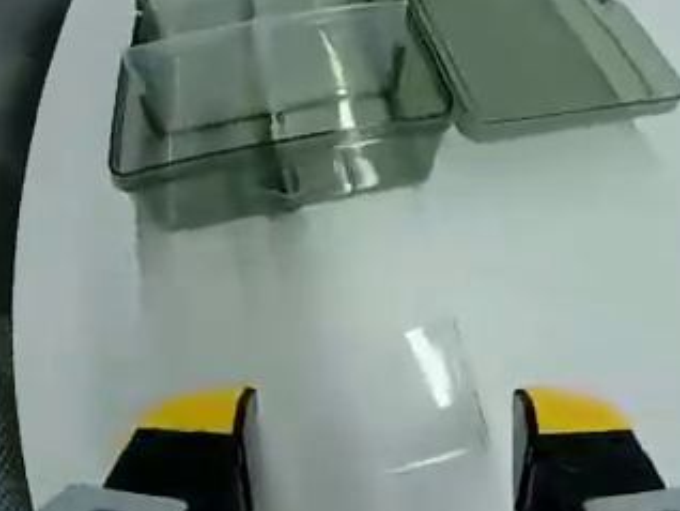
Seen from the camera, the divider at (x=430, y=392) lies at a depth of 15 centimeters.
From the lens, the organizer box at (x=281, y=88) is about 18 centimeters away.
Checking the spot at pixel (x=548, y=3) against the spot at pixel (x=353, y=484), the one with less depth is the spot at pixel (x=353, y=484).
